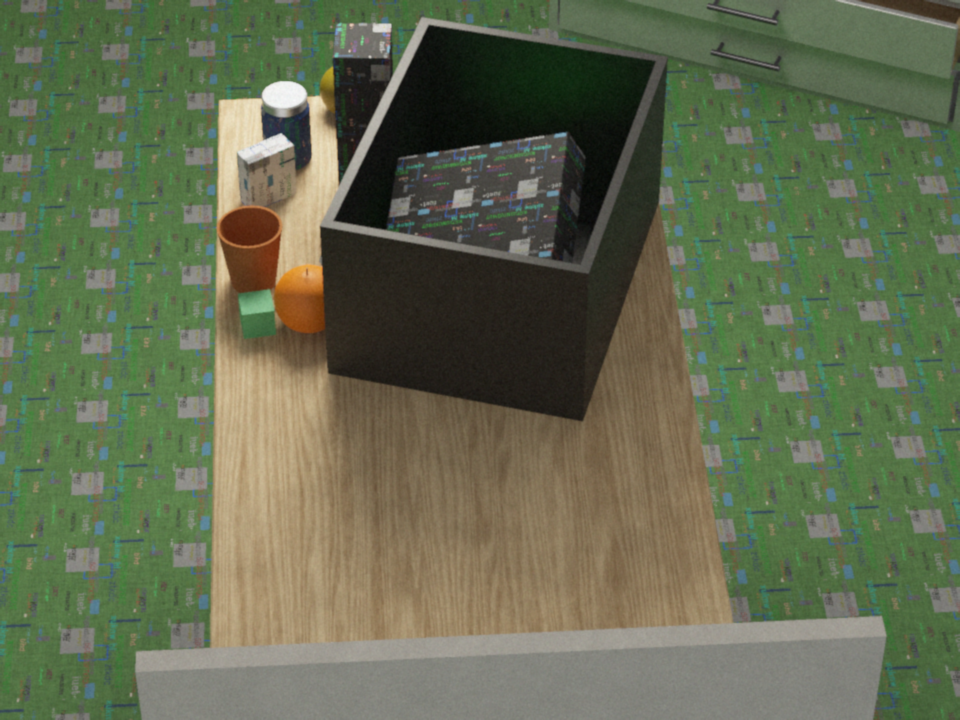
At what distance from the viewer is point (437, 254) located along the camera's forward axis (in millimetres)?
2832

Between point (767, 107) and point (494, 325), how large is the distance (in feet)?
6.006

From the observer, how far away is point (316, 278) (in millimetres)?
3012

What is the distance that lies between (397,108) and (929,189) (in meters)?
1.627

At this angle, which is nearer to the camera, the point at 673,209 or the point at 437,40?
the point at 437,40

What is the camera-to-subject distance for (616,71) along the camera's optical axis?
3.095 metres

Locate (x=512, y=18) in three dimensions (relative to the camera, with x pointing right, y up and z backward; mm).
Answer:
(59, 623, -4792)

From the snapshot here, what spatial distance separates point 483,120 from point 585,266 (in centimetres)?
45.4

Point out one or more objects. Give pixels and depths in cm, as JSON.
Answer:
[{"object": "jar", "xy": [288, 118], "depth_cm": 321.0}, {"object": "cube", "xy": [257, 314], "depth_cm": 302.3}]

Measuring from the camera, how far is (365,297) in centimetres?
290.4

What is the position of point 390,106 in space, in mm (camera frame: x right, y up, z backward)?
(-103, 291, -3014)

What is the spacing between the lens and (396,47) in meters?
4.726

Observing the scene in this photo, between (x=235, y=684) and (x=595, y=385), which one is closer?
(x=235, y=684)

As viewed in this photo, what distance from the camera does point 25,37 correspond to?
4.748 meters

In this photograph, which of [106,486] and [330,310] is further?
[106,486]

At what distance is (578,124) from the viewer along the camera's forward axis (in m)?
3.163

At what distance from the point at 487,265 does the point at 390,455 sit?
247 millimetres

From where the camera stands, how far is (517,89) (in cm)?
315.2
